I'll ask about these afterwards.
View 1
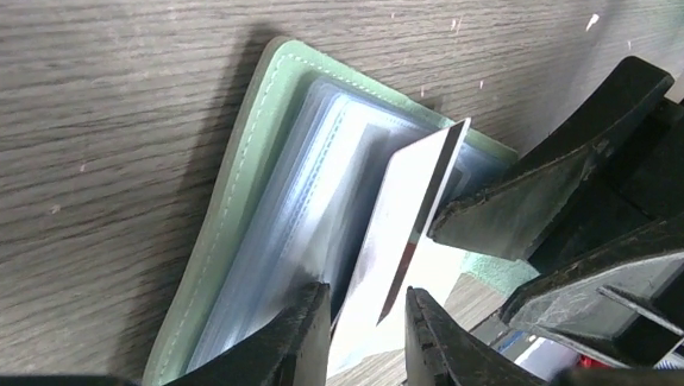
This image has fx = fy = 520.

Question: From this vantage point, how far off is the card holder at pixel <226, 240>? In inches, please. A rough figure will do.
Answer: 5

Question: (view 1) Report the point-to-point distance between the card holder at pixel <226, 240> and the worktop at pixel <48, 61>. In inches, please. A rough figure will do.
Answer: 2

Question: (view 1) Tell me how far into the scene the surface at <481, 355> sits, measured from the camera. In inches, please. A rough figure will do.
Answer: 3

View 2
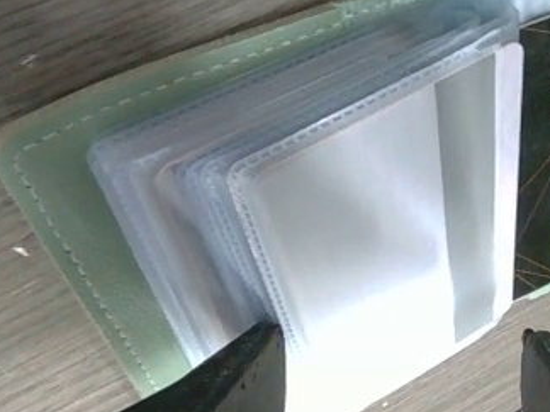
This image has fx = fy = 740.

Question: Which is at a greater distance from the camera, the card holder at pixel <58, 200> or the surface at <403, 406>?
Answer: surface at <403, 406>

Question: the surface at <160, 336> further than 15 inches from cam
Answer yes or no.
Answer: no

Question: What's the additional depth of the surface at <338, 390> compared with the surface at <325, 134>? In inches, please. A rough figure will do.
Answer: 2

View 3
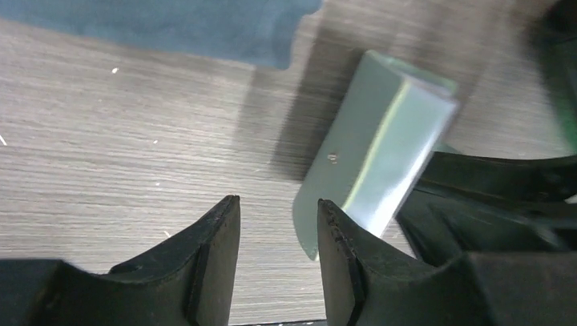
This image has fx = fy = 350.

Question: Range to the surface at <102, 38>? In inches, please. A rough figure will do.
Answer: 6

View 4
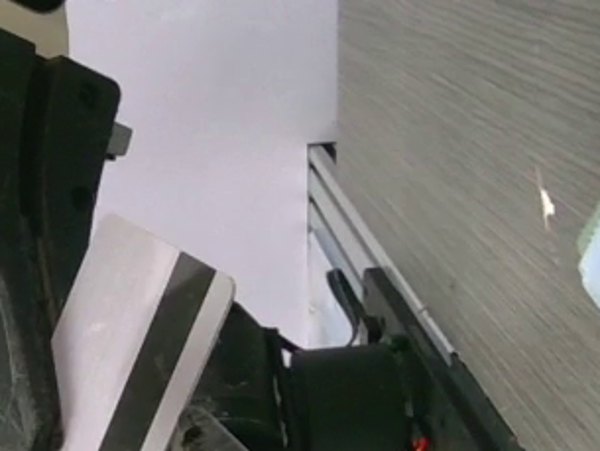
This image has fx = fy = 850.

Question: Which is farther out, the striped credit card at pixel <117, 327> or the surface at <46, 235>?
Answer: surface at <46, 235>

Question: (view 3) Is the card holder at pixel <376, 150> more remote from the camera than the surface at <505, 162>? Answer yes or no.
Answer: no

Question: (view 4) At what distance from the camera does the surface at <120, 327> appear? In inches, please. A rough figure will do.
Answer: 6

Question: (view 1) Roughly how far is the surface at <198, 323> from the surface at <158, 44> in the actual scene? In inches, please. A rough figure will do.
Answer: 3

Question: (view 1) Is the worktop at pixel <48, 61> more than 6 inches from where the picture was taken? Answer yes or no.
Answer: no

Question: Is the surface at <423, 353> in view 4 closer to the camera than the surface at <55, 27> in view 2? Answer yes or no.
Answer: no

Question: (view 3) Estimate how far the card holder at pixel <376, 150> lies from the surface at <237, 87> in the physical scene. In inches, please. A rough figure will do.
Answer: 3

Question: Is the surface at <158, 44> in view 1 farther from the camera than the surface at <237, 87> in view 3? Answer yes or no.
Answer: no

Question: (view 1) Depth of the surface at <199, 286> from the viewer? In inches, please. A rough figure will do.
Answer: 5

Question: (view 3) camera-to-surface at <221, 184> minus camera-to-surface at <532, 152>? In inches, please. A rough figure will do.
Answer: -3

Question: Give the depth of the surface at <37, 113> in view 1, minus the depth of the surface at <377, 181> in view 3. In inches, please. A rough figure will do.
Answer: -4

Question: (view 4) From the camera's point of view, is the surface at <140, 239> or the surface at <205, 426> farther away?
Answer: surface at <140, 239>

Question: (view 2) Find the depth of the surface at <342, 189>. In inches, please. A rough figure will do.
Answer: 5

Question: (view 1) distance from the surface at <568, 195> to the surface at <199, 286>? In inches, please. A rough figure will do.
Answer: 6

